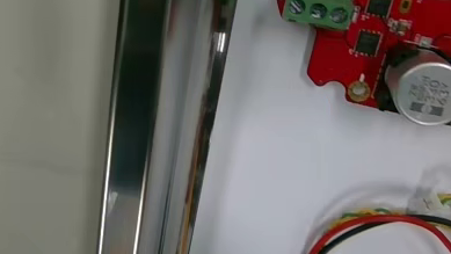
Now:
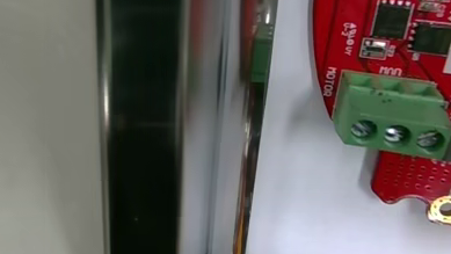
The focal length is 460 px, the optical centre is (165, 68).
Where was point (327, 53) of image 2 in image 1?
out of view
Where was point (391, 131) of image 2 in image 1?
[315, 11]
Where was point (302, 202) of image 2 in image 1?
[259, 86]
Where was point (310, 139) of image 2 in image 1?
[267, 35]
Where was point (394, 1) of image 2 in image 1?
out of view
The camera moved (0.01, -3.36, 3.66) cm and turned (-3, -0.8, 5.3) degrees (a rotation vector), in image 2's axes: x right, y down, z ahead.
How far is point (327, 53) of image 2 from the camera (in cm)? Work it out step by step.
Same point in image 1: out of view, so can't triangulate
Depth ≈ 8.4 cm
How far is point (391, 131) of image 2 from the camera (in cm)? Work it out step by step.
Same point in image 1: (315, 11)
Lens distortion: small
Without the rotation = (315, 11) rotated by (3, 0.8, -5.3) degrees = (316, -28)
Parallax in y = -28 − 131 = -159 px
Pixels from centre = -28 − 68 = -96 px
Depth = (focal length × move down − pixels from centre × move ahead) / parallax = (460 × (-3.36) − (-96) × 3.66) / (-159) = (-1545.6 − (-351.36)) / (-159) = -1194.24 / (-159) = 7.5 cm
